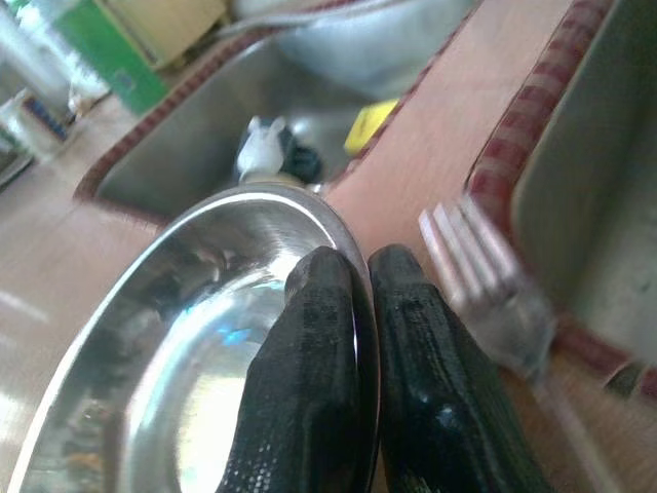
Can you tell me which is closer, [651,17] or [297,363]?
[297,363]

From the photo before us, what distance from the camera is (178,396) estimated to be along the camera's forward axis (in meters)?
0.175

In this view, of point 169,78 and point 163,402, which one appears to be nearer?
point 163,402

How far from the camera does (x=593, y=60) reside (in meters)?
0.206

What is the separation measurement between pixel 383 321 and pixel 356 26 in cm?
45.1

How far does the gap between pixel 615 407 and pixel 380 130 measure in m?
0.173

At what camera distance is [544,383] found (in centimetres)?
10.3

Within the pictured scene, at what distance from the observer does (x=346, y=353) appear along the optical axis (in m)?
0.064

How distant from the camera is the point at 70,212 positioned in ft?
1.365

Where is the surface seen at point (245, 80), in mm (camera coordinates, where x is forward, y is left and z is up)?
(576, 114, 226)

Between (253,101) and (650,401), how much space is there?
1.900 ft

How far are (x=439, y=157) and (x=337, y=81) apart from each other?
0.391 metres

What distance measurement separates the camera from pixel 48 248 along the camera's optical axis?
14.77 inches

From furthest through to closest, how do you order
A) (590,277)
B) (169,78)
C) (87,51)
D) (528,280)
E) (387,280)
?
(169,78) > (87,51) > (590,277) > (528,280) > (387,280)

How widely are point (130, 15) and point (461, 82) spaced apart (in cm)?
50.9

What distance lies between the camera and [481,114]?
0.630 feet

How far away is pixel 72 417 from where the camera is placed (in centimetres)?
16.6

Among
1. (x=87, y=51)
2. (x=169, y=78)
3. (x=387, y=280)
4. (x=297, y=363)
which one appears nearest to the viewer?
(x=297, y=363)

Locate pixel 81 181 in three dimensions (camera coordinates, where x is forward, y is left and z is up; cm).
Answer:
(47.4, 28.3, 7.0)

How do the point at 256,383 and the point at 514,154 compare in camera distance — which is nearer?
the point at 256,383

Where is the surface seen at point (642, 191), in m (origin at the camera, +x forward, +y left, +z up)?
(0.288, -0.221, 0.035)

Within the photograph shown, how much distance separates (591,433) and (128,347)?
0.172m

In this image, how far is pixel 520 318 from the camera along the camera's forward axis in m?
0.114
